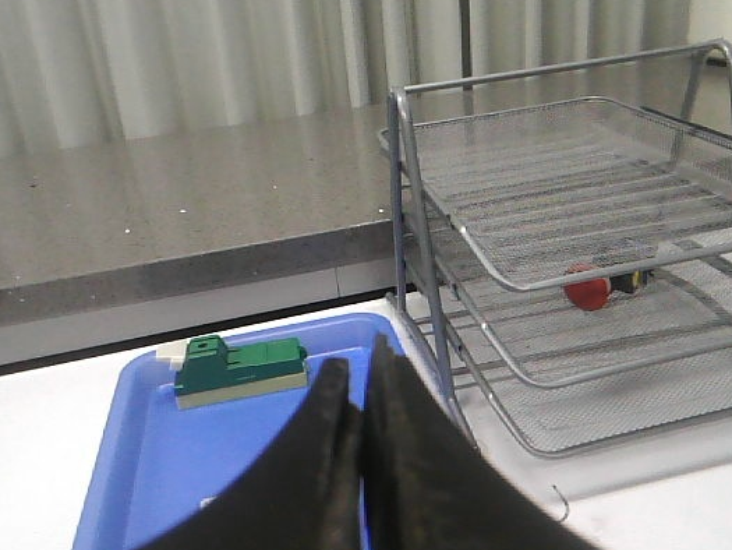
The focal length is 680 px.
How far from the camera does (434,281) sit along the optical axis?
0.55 meters

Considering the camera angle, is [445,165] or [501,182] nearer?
[501,182]

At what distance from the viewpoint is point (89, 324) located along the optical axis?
72.6 cm

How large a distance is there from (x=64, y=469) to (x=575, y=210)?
0.47 meters

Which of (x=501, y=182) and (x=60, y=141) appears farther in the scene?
(x=60, y=141)

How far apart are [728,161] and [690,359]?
0.576 ft

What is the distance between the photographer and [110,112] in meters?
1.21

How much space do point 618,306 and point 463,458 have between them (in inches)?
25.46

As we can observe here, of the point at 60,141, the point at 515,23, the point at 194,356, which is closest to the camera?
the point at 194,356

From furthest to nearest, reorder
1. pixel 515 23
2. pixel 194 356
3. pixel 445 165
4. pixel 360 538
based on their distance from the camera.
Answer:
pixel 515 23, pixel 445 165, pixel 194 356, pixel 360 538

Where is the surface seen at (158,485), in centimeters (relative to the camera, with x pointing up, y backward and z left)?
(-16.3, -54.2, 16.1)

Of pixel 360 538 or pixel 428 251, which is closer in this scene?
pixel 360 538

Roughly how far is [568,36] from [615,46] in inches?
4.47

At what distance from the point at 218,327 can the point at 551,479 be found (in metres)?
0.41

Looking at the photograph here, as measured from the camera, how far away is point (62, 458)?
0.59 metres

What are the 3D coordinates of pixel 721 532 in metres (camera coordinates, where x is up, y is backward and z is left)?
(-0.164, -0.445, -0.227)

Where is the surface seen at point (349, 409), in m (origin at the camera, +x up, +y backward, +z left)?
(-0.022, -0.113, 0.003)

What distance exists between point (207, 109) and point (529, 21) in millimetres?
628

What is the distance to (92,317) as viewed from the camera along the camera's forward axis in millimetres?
722

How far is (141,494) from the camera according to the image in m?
0.53

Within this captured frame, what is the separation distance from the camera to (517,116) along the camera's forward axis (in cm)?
73.9

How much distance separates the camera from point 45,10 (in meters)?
1.10

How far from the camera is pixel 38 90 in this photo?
45.49 inches
